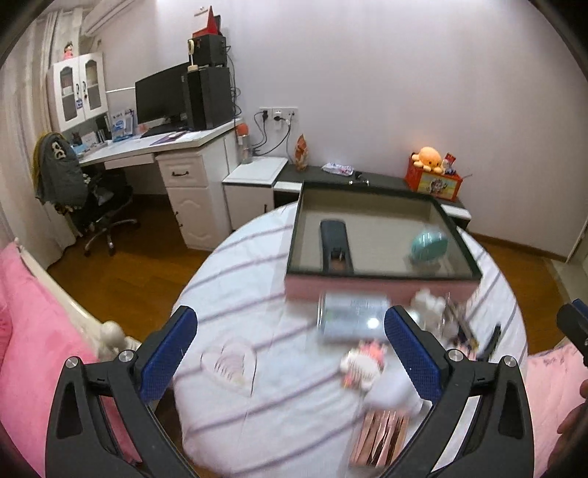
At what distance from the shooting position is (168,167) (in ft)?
3.44

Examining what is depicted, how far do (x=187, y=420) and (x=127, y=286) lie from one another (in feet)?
4.47

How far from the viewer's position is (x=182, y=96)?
1.13 metres

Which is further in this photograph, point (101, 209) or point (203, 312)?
point (101, 209)

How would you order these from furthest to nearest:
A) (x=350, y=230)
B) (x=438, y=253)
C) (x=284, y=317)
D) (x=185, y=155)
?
(x=185, y=155)
(x=350, y=230)
(x=438, y=253)
(x=284, y=317)

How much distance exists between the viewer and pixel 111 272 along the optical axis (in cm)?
125.4

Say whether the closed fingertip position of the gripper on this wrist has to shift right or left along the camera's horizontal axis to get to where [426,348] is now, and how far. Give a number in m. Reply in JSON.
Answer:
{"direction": "right", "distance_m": 0.053}

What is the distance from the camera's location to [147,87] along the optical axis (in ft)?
3.57

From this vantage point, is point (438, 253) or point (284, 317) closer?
point (284, 317)

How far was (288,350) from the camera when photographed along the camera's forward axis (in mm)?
236

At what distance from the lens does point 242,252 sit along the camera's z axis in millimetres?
361

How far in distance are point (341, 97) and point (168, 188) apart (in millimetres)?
1145

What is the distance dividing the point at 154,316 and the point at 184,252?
0.51m

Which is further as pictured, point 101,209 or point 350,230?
point 101,209

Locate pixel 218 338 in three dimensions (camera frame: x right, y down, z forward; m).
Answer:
(-0.083, 0.115, 0.245)

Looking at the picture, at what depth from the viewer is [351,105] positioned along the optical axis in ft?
3.77

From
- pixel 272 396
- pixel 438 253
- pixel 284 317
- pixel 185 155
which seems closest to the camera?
pixel 272 396

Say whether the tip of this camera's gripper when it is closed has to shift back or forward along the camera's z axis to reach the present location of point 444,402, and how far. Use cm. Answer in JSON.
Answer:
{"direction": "back", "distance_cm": 9.0}

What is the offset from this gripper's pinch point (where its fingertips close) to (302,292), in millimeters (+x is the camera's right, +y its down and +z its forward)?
(18, 29, 150)

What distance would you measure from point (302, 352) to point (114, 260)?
1741 millimetres

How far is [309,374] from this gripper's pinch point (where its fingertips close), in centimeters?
13.7

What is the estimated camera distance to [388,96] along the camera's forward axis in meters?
1.05

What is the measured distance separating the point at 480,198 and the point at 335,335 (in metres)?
1.79

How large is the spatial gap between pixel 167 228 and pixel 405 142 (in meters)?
1.83

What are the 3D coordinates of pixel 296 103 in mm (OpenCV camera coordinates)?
(48, -856, 1211)

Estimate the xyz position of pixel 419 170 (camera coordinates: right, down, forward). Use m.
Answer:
(0.749, -0.406, 1.092)

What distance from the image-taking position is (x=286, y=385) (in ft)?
0.67
